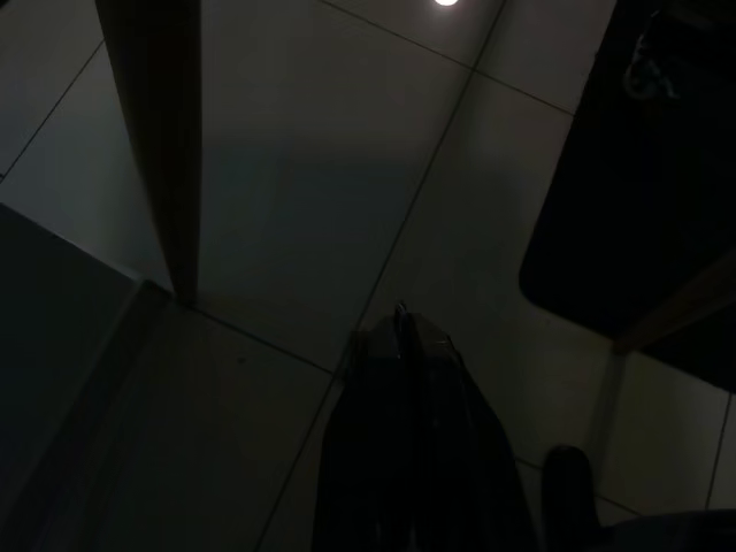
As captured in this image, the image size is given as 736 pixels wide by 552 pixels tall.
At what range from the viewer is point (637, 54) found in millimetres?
783

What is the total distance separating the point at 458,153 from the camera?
0.768 metres

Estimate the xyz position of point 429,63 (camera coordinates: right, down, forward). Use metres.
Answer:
(0.108, -0.385, 0.803)

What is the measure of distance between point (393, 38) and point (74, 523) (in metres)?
0.889

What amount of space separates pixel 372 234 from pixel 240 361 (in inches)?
10.77

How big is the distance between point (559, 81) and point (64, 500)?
3.314 ft

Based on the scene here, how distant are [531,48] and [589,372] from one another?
0.581 metres

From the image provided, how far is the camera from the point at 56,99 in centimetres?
73.1

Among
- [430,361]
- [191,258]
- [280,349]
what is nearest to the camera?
[430,361]

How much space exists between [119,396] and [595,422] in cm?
68.6

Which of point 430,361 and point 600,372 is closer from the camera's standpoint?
point 430,361

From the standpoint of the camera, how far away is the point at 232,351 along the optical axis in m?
0.656

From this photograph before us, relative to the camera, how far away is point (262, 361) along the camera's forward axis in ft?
2.152

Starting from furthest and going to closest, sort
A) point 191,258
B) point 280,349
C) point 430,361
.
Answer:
point 280,349
point 191,258
point 430,361

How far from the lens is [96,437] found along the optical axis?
0.611 metres

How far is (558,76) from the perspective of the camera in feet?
2.682

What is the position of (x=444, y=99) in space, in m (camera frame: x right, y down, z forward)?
(0.132, -0.315, 0.790)

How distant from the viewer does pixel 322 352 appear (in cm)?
66.5

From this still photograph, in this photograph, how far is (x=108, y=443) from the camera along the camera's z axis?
611 mm

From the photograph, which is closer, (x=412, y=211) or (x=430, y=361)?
(x=430, y=361)

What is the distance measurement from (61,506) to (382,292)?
1.684 feet

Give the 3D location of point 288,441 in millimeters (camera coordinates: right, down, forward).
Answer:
(-112, 223, 634)
